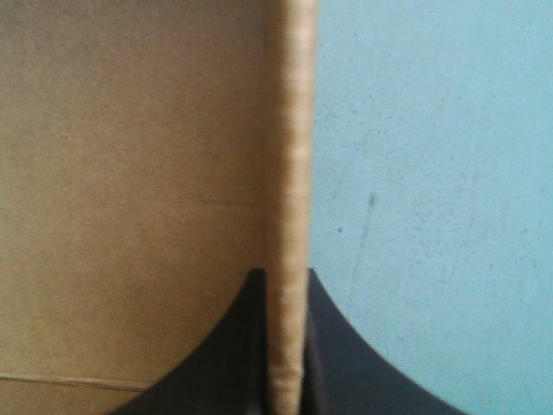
Question: Please report the distance between the lens and point (399,117). Answer in centimetres. Digits only.
Answer: 36.8

Question: Please report the distance between the lens and point (429,253). Answer in centimetres. Digits only.
Answer: 35.4

Question: Please report the distance between the lens and point (385,258). Answer in centimetres. Digits only.
Answer: 35.1

Question: Please report the distance between the lens and point (394,124). Answer in centimetres. Digits only.
Answer: 36.7

Question: Please report the distance between the lens and point (469,361). Answer in centimetres. Digits only.
Answer: 34.4

Question: Please report the distance between the lens and point (384,235). Answer in centimetres. Digits only.
Answer: 35.3

Question: Would point (394,48) be more than 20 centimeters from the camera in this shot? Answer yes or no.
Answer: Yes.

